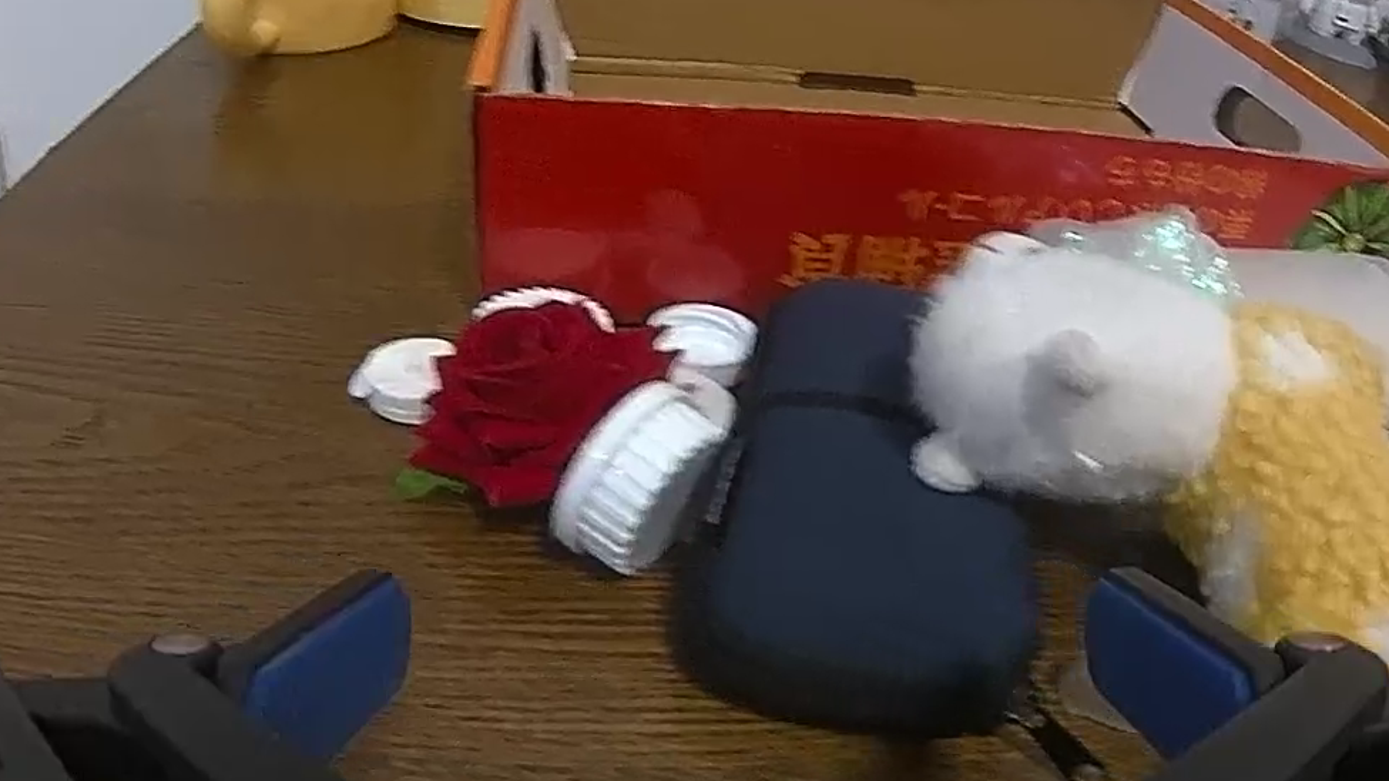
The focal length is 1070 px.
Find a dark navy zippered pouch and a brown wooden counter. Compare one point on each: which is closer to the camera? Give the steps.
Dark navy zippered pouch: at (852, 520), depth ≈ 21.1 cm
Brown wooden counter: at (43, 392), depth ≈ 25.3 cm
Compare the depths: 21.1 < 25.3
Closer: dark navy zippered pouch
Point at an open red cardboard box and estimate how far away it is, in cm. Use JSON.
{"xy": [899, 191], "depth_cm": 29.4}
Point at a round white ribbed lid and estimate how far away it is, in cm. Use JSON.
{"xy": [637, 478], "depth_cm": 20.7}
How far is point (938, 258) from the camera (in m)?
0.309
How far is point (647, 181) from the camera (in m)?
0.283
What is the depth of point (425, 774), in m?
0.178
